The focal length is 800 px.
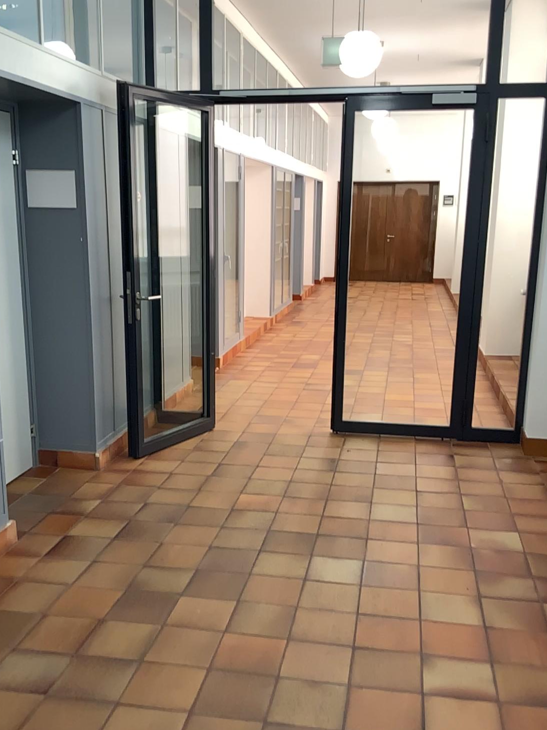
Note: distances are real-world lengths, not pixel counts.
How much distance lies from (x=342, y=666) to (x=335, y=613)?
1.26 ft

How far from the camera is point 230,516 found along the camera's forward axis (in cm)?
423

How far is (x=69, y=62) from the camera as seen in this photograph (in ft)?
14.1

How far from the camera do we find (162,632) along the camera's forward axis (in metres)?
3.03

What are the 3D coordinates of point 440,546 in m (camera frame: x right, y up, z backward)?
(0.81, -0.88, -3.86)

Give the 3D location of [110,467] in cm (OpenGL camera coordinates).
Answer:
(-102, -64, -493)

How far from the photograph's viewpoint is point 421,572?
3582 mm

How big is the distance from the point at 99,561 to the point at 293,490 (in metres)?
1.35

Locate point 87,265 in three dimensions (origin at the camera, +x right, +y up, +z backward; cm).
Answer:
(-112, 60, -482)

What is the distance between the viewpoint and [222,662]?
112 inches

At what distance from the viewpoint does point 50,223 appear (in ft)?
15.5

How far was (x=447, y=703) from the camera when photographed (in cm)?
262

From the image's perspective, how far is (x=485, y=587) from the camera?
3.45 meters

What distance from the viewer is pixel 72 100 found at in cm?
459
